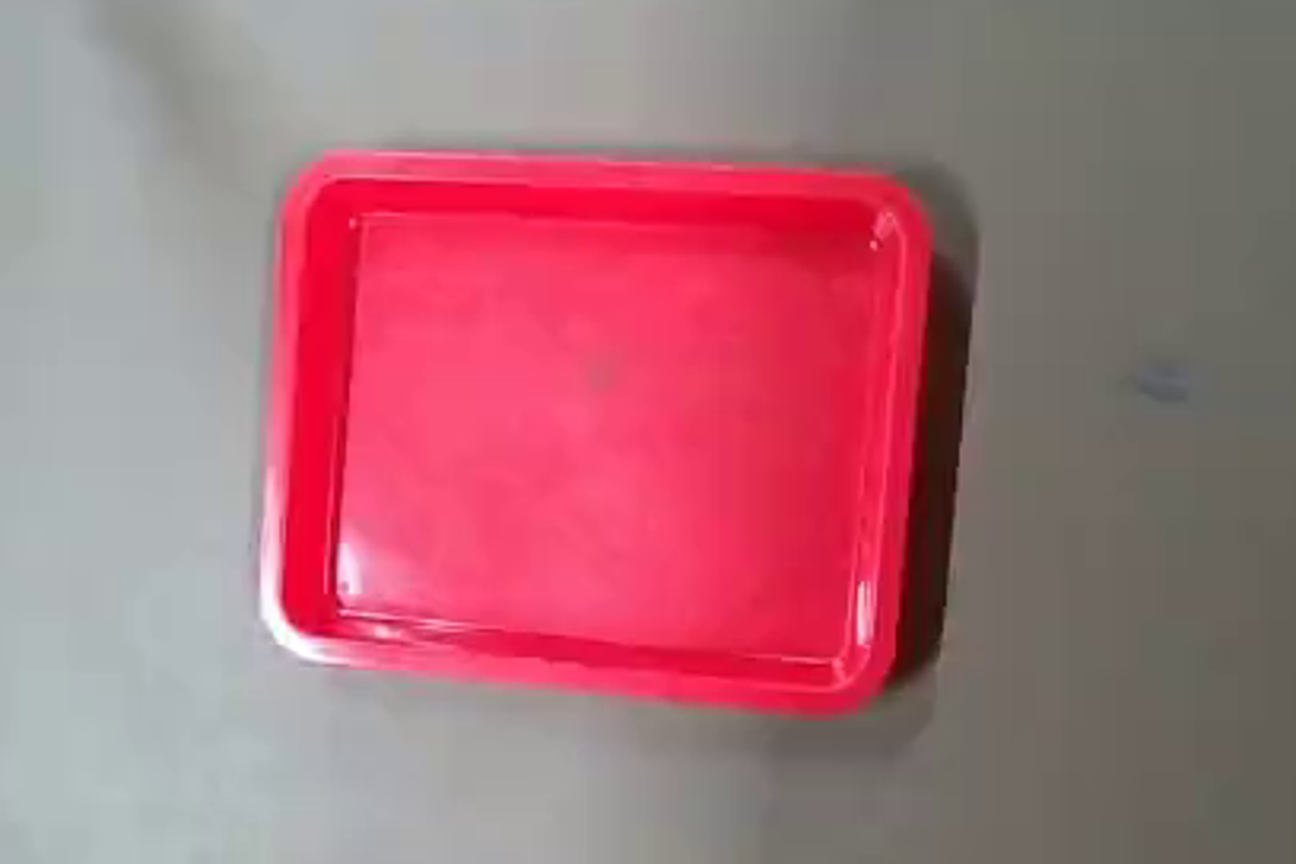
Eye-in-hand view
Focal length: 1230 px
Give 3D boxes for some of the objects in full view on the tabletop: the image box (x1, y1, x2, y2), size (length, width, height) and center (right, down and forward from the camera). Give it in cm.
1. red plastic tray: [260, 152, 931, 712]; [32.8, 26.1, 3.1]; [-3.1, -0.1, 63.9] cm

